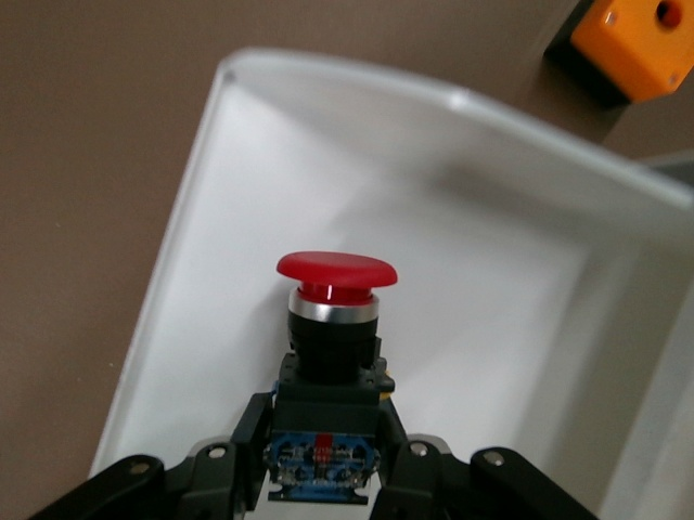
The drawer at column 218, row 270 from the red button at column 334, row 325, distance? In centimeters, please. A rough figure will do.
~7 cm.
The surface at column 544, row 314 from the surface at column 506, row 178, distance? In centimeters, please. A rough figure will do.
~7 cm.
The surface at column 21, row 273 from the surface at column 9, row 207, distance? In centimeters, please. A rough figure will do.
~5 cm.
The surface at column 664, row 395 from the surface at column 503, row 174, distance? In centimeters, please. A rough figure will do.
~13 cm.
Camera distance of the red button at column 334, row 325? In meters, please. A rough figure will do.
~0.12 m.
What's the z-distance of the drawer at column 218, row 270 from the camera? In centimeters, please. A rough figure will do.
~17 cm.
